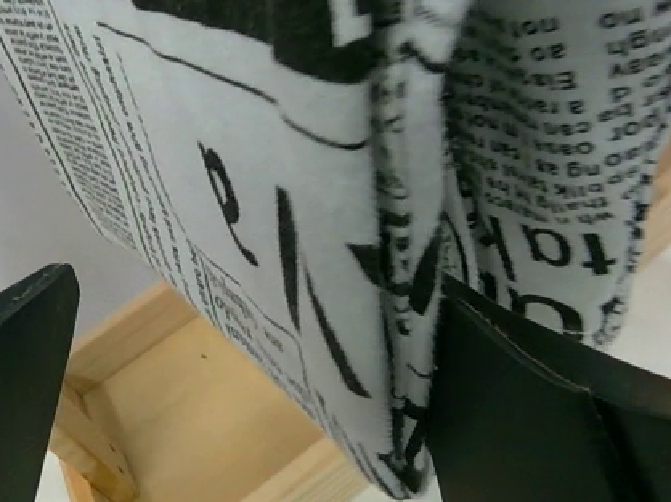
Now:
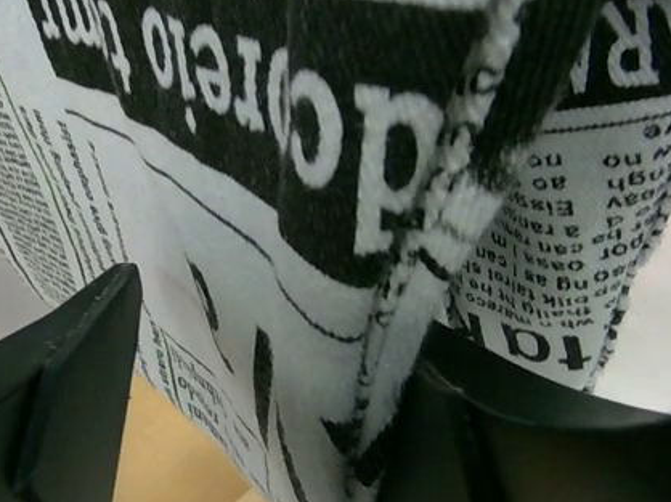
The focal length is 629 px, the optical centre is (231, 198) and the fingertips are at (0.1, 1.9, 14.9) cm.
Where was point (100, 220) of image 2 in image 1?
[135, 136]
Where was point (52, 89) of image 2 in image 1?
[84, 1]
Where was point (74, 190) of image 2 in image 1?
[113, 107]
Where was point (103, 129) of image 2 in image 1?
[124, 36]
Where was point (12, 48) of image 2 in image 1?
out of view
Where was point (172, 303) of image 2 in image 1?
[197, 209]
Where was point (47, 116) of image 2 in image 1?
[85, 30]
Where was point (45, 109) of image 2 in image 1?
[83, 24]
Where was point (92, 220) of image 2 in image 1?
[130, 138]
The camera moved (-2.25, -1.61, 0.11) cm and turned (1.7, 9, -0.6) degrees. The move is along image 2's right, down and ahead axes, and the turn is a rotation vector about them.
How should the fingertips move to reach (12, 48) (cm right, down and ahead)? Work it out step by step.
In image 1: out of view, so can't triangulate
Estimated depth ≈ 15.0 cm
Right of the camera = (x - centre x) × depth / focal length = (12 - 231) × 15.0 / 629 = -5.2 cm
Down from the camera = (y - centre y) × depth / focal length = (48 - 198) × 15.0 / 629 = -3.6 cm
From the fingertips = (right, down, depth) - fingertips = (-5.2, -3.6, 15.0) - (0.1, 1.9, 14.9) = (-5.3, -5.5, 0.1) cm
Between the fingers? no
